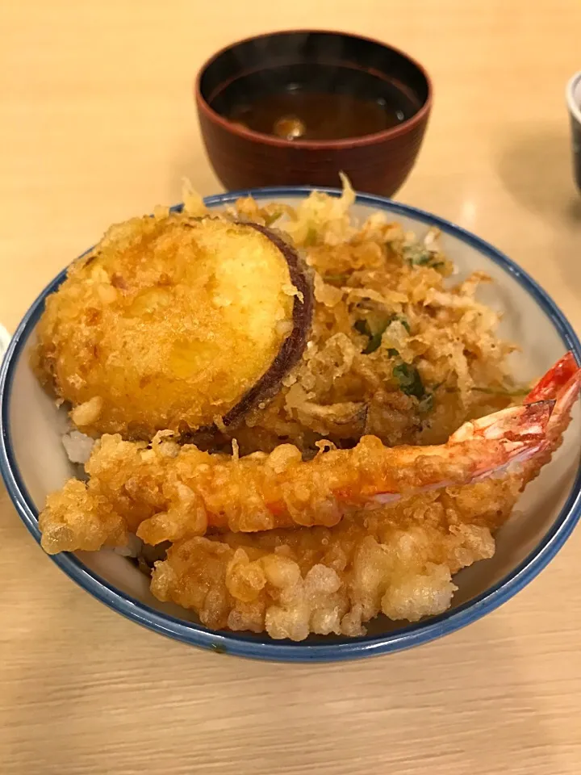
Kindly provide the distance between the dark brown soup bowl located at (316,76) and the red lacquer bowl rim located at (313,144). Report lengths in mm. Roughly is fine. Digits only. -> 85
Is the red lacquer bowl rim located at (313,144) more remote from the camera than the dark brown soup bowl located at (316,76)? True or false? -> false
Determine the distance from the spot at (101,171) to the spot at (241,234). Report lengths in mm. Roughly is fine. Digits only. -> 199
